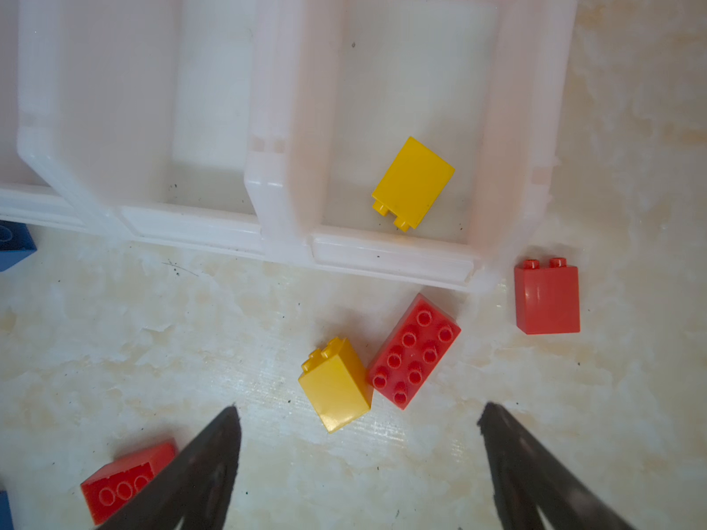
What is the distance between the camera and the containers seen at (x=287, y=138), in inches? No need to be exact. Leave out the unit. 5
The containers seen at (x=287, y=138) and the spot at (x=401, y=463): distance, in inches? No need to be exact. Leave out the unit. 9
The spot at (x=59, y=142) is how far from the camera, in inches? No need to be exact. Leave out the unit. 6
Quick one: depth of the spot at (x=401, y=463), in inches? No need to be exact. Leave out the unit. 9
